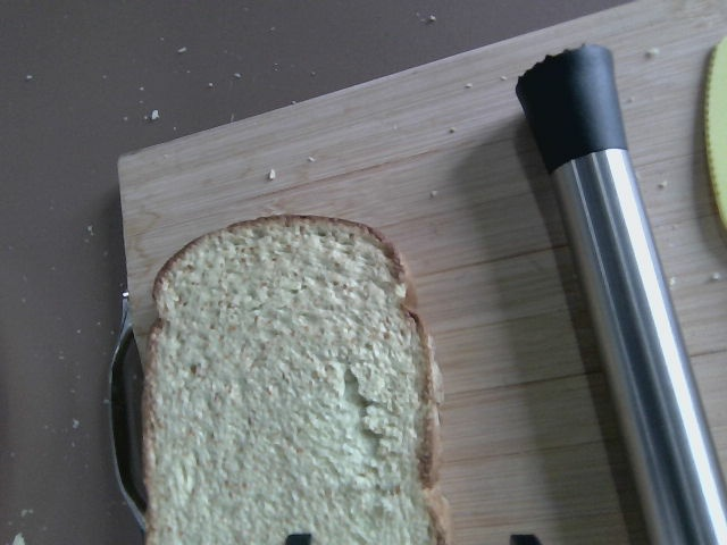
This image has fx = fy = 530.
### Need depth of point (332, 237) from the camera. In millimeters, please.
192 millimeters

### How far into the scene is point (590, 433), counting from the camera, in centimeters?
17.7 centimeters

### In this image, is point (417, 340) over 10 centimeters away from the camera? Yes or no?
Yes

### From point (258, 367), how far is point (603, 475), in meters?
0.123 meters

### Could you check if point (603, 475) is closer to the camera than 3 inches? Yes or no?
No

